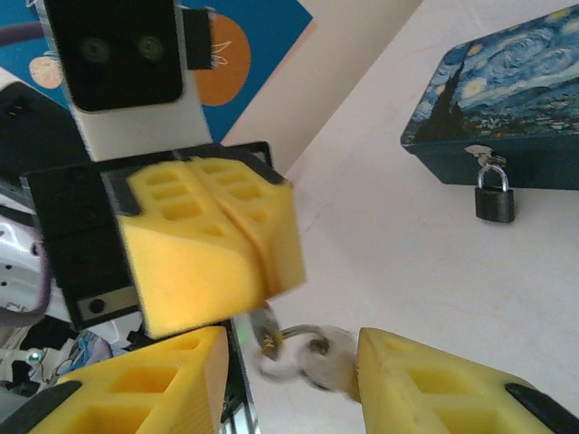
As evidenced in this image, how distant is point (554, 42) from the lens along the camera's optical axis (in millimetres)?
275

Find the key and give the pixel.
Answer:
[321, 354]

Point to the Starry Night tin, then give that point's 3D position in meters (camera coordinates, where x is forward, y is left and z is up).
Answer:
(507, 99), at (0.282, -0.175, 0.094)

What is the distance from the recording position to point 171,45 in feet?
0.435

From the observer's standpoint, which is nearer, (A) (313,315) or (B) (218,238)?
(B) (218,238)

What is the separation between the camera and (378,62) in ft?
2.192

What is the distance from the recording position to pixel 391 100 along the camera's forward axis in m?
0.566

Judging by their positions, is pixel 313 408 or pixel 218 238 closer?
pixel 218 238

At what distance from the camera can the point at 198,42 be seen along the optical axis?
0.451 ft

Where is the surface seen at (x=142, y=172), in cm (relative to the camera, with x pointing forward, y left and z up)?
(11.6, 4.7, 1.5)

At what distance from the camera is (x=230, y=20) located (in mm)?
641

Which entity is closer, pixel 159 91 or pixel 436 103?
pixel 159 91

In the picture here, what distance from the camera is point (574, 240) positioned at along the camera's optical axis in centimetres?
26.2

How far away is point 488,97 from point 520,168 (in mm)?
66

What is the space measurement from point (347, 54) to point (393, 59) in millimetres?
117

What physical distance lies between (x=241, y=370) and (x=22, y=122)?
414 mm

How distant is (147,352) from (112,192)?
0.049m

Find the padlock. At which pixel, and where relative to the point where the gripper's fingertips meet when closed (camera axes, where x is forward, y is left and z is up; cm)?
[495, 201], offset (20.8, -17.6, 4.7)

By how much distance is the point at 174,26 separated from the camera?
13.0 centimetres

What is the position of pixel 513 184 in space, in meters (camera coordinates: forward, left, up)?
(0.319, -0.204, 0.029)
